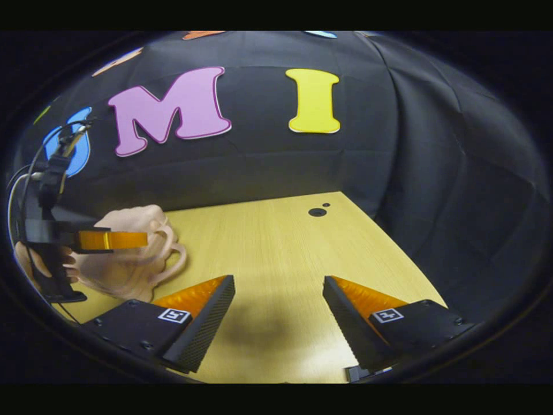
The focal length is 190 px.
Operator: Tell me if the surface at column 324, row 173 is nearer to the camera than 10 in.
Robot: No
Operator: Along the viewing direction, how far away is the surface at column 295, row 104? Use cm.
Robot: Around 44.1 cm
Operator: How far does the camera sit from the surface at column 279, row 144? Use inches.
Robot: Around 20.0 in
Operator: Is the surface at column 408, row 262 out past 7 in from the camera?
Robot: Yes
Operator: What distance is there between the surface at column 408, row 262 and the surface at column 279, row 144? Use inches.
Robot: Around 19.5 in
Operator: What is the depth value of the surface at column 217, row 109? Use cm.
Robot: Around 40.8 cm
